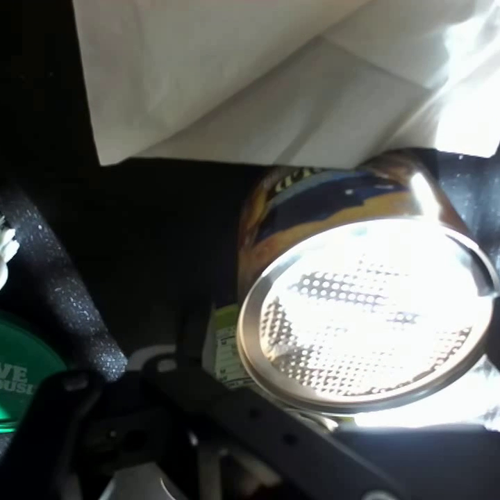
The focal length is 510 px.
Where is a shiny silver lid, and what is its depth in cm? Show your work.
Pixel: (364, 313)
Opposite edges: (237, 337), (496, 294)
Size in the image = sqrt((496 - 237)^2 + (337 - 294)^2) = 263 px
Real size ≈ 8.0 cm
Distance = focal length * real size / size in the image = 510 * 8.0 / 263 = 15.5 cm
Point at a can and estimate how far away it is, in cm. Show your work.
Pixel: (319, 210)
Opposite edges: (243, 300), (492, 266)
Size in the image = sqrt((492 - 243)^2 + (300 - 266)^2) = 251 px
Real size ≈ 7.3 cm
Distance = focal length * real size / size in the image = 510 * 7.3 / 251 = 14.8 cm
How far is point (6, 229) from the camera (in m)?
0.209
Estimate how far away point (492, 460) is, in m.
0.088
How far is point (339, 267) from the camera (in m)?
0.147
